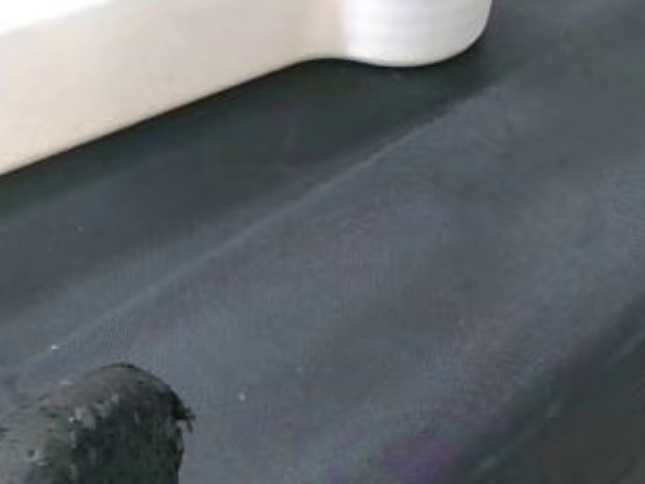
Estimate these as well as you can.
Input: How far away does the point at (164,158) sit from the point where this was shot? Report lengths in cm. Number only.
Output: 22.8
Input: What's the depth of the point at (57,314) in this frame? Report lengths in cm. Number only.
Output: 19.3
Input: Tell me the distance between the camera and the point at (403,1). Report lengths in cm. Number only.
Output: 23.4
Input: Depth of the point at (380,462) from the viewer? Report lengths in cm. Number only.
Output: 16.5
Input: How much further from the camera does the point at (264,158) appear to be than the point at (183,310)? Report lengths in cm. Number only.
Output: 3.5
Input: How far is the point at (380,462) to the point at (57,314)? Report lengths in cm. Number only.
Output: 8.1
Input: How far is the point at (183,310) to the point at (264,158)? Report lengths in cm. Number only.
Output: 5.3
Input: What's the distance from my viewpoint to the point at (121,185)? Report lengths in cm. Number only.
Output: 22.2
